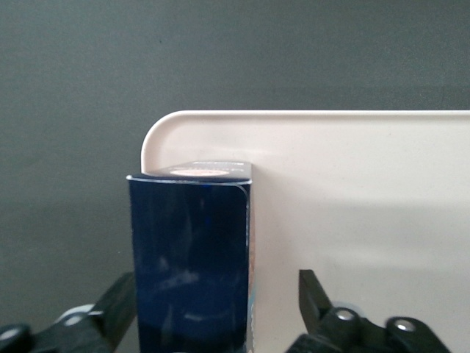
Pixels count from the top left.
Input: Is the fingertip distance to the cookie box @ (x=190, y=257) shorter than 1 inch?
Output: no
